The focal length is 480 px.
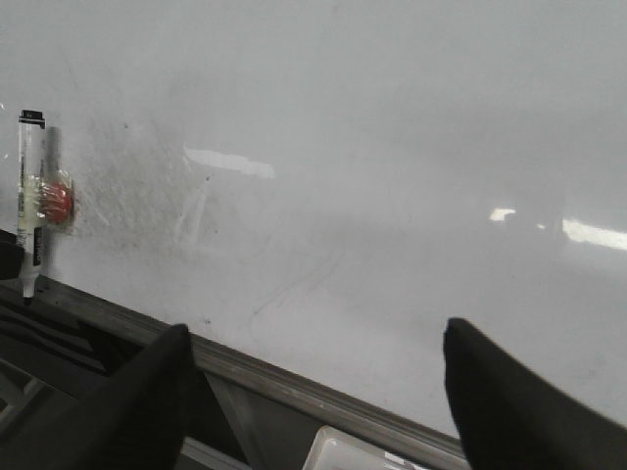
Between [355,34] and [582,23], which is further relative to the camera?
[355,34]

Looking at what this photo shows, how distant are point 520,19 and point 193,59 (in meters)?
0.186

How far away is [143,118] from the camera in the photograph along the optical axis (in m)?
0.319

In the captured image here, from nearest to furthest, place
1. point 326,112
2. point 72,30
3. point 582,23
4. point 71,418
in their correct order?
point 71,418
point 582,23
point 326,112
point 72,30

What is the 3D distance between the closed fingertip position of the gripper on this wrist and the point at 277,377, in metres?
0.184

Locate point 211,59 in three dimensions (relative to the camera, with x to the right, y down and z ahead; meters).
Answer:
(-0.065, -0.101, 0.293)

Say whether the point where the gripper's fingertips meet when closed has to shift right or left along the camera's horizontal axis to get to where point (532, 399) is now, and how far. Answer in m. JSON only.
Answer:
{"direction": "right", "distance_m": 0.034}

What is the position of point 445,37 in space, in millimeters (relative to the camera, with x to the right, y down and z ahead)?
(63, -92, 236)

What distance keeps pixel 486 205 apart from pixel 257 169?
5.17 inches

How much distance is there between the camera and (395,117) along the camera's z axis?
0.250 metres

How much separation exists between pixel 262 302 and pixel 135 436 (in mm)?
211

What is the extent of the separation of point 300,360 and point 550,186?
16.5 centimetres

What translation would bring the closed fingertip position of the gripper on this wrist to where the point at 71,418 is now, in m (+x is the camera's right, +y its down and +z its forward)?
(-0.039, -0.001, -0.041)

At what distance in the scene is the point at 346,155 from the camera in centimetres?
26.3

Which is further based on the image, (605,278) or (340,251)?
(340,251)

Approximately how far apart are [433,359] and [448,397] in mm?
154

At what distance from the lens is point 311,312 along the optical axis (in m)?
0.279

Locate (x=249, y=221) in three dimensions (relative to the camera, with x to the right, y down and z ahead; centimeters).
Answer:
(-4.1, -0.2, 29.2)

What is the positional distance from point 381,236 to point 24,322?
51.9 centimetres

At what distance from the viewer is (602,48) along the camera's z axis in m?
0.210

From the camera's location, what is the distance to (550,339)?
0.749 ft

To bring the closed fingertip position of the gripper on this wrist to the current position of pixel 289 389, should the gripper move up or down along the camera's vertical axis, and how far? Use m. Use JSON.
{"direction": "down", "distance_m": 0.066}

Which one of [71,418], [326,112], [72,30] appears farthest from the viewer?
[72,30]

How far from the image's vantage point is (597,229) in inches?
8.53

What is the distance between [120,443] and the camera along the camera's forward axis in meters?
0.075

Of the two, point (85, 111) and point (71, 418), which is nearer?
point (71, 418)

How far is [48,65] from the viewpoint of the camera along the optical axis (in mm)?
350
